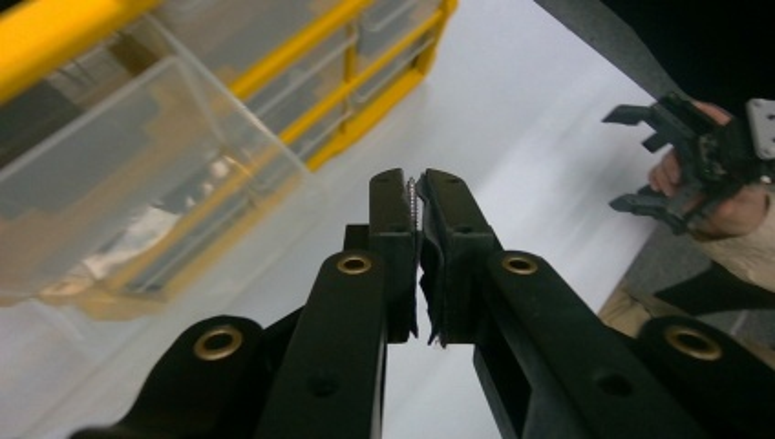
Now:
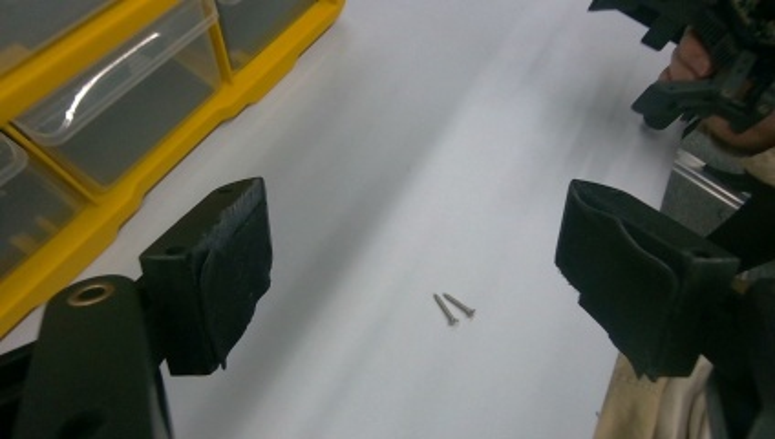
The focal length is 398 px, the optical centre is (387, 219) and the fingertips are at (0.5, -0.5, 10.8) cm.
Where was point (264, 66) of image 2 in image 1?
[367, 120]
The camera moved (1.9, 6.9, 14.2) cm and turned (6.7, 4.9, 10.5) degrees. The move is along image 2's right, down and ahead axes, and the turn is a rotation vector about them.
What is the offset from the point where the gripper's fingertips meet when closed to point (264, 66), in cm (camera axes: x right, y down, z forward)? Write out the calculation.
Same point in image 1: (367, 120)
Lens distortion: small
With the camera's turn undone = (367, 120) rotated by (-6.7, -4.9, -10.5) degrees = (320, 176)
Shift in y = 176 − 66 = 110 px
Pixels from centre = 176 − 219 = -43 px
Depth = (focal length × move down − pixels from centre × move ahead) / shift = (398 × 6.9 − (-43) × 14.2) / 110 = (2746.2 − (-610.6)) / 110 = 3356.8 / 110 = 30.5 cm
Right of the camera = (x − centre x) × depth / focal length = (264 − 387) × 30.5 / 398 = -9.4 cm
Down from the camera = (y − centre y) × depth / focal length = (66 − 219) × 30.5 / 398 = -11.7 cm
From the fingertips = (right, down, depth) − fingertips = (-9.4, -11.7, 30.5) − (0.5, -0.5, 10.8) = (-9.9, -11.2, 19.7) cm
Between the fingers? no
